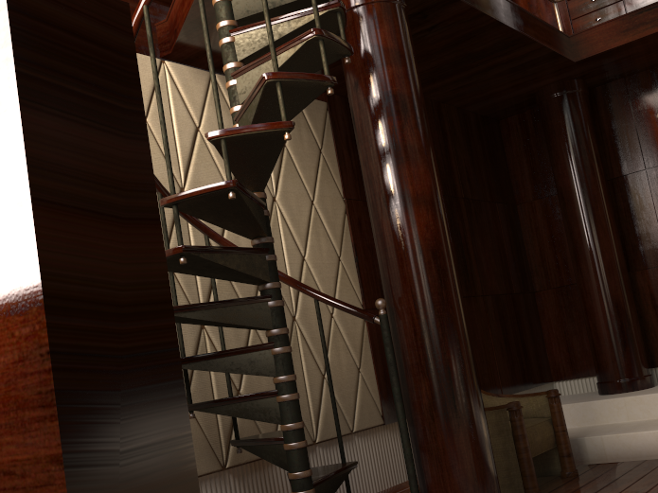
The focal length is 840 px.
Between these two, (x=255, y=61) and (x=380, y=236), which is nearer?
(x=255, y=61)

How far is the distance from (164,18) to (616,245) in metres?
2.96

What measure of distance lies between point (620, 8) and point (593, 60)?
0.88m

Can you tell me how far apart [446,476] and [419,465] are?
126 millimetres

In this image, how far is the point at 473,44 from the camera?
4304 millimetres

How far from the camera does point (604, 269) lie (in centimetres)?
503

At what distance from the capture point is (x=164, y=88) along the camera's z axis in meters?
3.63

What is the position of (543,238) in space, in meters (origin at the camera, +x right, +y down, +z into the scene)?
(1.44, -0.05, 5.63)

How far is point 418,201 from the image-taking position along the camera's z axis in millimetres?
3304

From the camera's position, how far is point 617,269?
16.5ft

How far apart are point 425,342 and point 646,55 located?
9.01ft

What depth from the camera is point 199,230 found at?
3.40 m

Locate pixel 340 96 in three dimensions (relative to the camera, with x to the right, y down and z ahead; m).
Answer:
(0.06, -0.84, 4.73)

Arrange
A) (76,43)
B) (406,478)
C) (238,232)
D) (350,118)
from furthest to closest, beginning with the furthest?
(350,118) → (406,478) → (238,232) → (76,43)

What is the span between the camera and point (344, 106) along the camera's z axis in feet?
15.6

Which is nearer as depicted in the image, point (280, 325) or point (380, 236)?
point (280, 325)

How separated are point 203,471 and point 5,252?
1953 mm

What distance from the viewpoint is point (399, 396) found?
3202 millimetres

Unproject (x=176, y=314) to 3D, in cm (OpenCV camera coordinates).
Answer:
(-51, 23, 284)

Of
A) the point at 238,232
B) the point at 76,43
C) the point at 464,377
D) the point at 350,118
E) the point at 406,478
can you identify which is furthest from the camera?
the point at 350,118

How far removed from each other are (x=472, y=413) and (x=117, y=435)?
1921 mm

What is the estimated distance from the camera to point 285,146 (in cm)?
425

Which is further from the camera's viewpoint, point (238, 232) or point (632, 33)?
point (632, 33)
